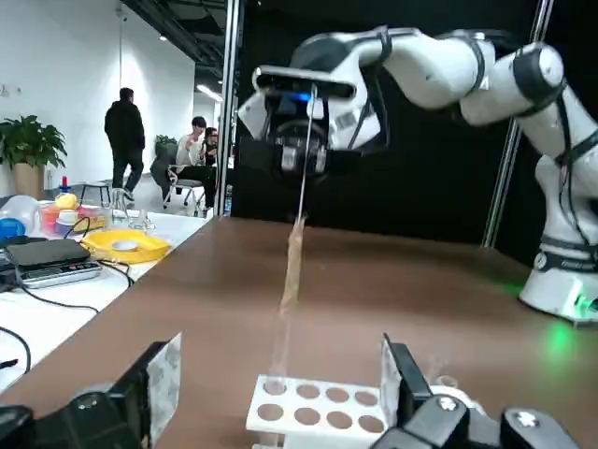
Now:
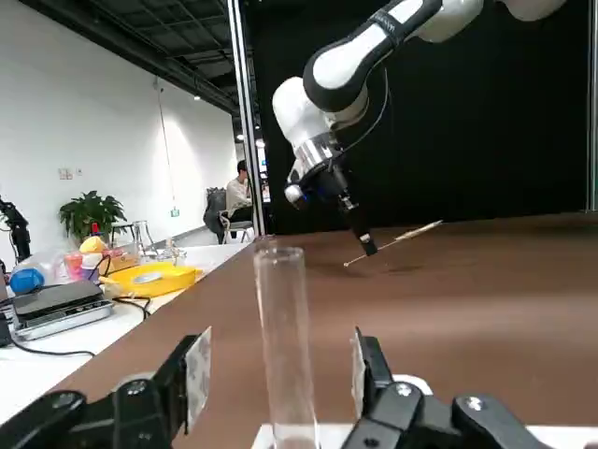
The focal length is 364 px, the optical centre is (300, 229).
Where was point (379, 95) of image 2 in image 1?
hidden
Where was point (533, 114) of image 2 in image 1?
[462, 161]
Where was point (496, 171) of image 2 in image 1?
[424, 200]
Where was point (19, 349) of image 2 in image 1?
[27, 295]
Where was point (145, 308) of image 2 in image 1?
[127, 274]
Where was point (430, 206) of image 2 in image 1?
[367, 217]
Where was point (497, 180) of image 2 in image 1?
[423, 207]
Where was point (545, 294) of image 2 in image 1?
[423, 313]
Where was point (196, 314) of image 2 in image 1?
[174, 288]
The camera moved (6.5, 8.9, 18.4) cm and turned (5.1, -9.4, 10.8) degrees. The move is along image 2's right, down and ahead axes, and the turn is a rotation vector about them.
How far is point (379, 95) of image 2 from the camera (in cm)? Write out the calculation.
Same point in image 1: hidden, so can't triangulate
Depth: about 127.1 cm
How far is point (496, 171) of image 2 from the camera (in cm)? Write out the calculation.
Same point in image 1: (424, 200)
Lens distortion: small
With the camera's turn undone = (424, 200) rotated by (-5.1, 9.4, -10.8) degrees = (489, 201)
Shift in y = 201 - 171 = 30 px
Pixels from centre = 201 - 229 = -28 px
Depth = (focal length * move down - pixels from centre * move ahead) / shift = (364 * 8.9 - (-28) * 18.4) / 30 = (3239.6 - (-515.2)) / 30 = 3754.8 / 30 = 125.2 cm
